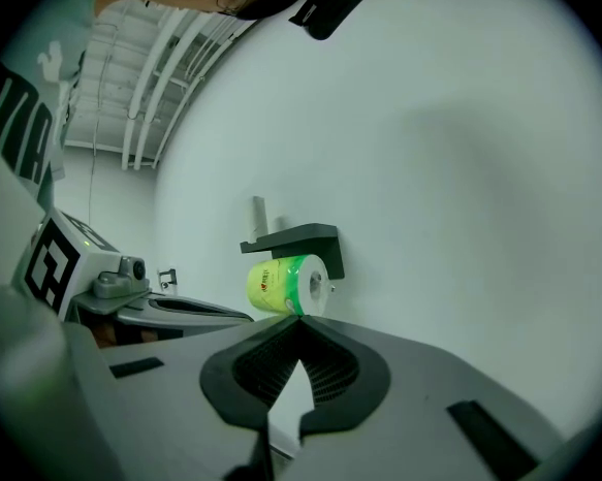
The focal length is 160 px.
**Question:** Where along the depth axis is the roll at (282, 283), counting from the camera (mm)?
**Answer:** 192 millimeters

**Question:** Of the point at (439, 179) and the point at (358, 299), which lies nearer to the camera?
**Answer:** The point at (439, 179)

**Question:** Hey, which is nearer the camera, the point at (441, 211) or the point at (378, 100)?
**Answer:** The point at (441, 211)

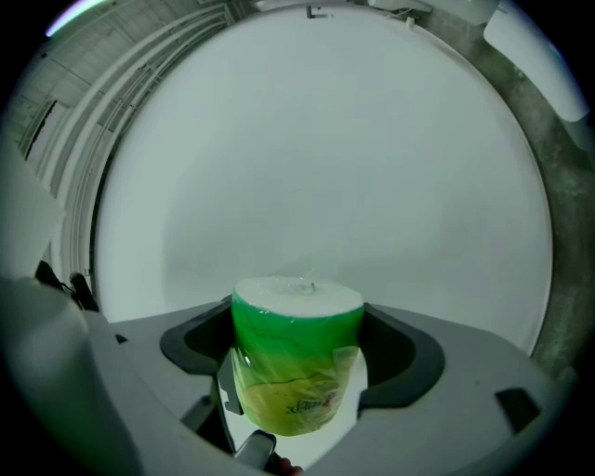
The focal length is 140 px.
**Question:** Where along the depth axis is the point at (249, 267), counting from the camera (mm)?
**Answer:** 188 millimeters

